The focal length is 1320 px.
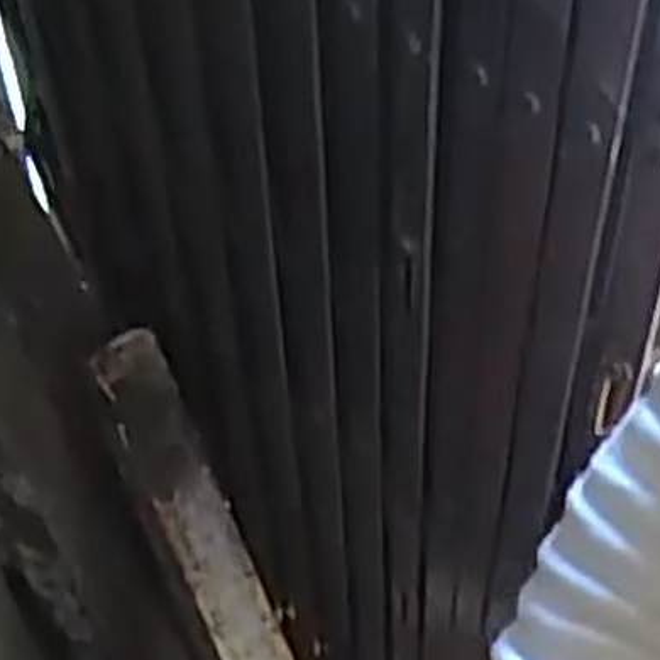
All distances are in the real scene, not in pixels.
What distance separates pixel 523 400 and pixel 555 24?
0.871 feet

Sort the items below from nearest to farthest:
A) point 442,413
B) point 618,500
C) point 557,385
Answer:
point 618,500 < point 557,385 < point 442,413

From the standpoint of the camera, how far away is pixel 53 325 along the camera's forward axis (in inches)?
39.76

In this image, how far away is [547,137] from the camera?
0.61m

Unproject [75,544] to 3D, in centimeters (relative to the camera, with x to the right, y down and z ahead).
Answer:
(-20.8, 17.4, 107.5)

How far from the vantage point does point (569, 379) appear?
0.73m

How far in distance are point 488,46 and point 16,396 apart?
1.787 ft

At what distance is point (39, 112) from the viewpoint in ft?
3.60

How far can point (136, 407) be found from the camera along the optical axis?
1049 mm

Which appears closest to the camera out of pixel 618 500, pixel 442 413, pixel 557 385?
pixel 618 500

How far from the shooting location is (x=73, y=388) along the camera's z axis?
3.347ft

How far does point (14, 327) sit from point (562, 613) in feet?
2.44

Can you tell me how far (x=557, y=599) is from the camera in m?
0.31

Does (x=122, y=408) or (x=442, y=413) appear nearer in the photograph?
(x=442, y=413)

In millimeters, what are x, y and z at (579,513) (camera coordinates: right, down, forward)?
(61, 45, 331)

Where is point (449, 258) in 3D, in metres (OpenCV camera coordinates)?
(0.065, -0.040, 0.724)

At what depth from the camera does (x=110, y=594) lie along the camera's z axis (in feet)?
3.65

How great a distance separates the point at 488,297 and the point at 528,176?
99 mm

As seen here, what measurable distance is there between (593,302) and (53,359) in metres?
0.48

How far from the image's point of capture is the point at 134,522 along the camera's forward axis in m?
1.08

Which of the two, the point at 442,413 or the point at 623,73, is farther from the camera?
the point at 442,413

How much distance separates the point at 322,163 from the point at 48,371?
0.32 metres
